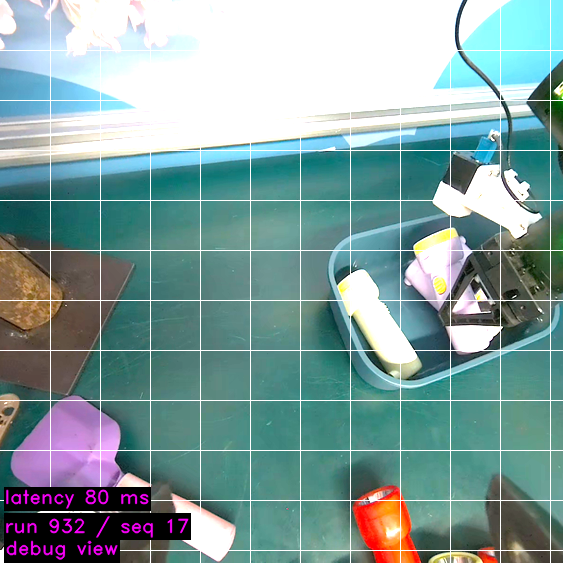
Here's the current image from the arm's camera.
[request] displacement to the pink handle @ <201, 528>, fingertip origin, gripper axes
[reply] It's 10.0 cm left, 17.4 cm down and 8.3 cm forward.
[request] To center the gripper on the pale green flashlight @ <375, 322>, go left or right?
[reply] Right.
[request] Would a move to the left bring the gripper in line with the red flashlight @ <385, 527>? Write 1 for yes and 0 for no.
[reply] 0
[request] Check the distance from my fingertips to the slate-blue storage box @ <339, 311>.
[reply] The slate-blue storage box @ <339, 311> is 21.3 cm away.
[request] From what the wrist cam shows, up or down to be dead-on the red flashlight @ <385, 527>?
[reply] The gripper should go down.
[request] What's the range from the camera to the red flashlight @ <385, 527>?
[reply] Its depth is about 25.4 cm.
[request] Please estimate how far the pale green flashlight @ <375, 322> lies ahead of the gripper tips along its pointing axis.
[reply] Estimated 21.8 cm.
